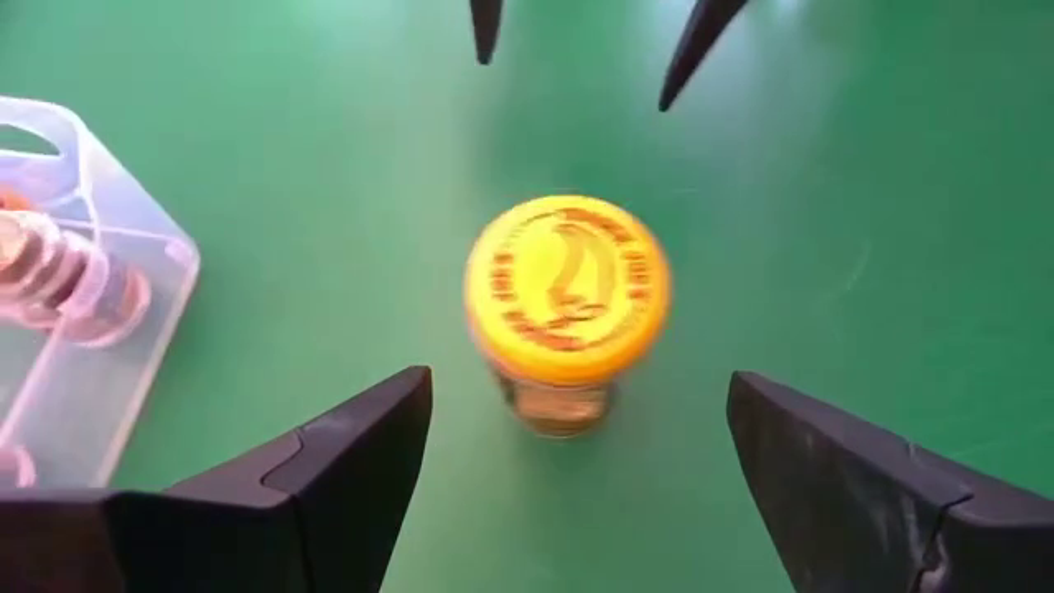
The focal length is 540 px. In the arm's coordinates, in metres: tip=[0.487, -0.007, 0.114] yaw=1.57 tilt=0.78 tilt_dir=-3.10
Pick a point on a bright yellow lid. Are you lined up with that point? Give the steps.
Bright yellow lid: at (568, 269)
Where the gripper would land if lowered straight down: (570, 471)
Gap right in the image ~ -0.001 m
Gap up in the image ~ 0.039 m
Image right, in the arm's axes = (cos(yaw), sin(yaw)) = (cos(1.57), sin(1.57)) = (0.001, 1.000)
Image up, in the arm's axes = (-sin(yaw), cos(yaw)) = (-1.000, 0.001)
Move = gap right * image right + gap up * image up = -0.001 * (0.001, 1.000) + 0.039 * (-1.000, 0.001) = (-0.039, -0.001) m
Target = tip + move = (0.487, -0.007) + (-0.039, -0.001) = (0.448, -0.008) m
Distance to move = sqrt((-0.039)**2 + (-0.001)**2) = 0.039 m
Lined up (within 0.02 m)? 0.039 >= 0.02, so no
